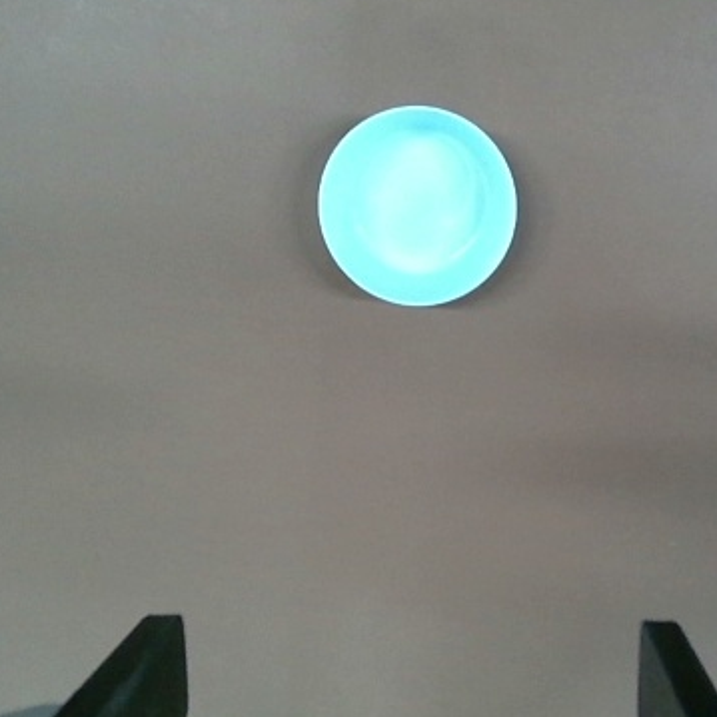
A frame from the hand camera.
Horizontally, the blue bowl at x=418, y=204 is offset from the gripper to the left.
In the wrist camera frame, the gripper points at the blue bowl by going up.
Projected onto the approach axis, the distance from the fingertips to the blue bowl comes to 36.0 centimetres.
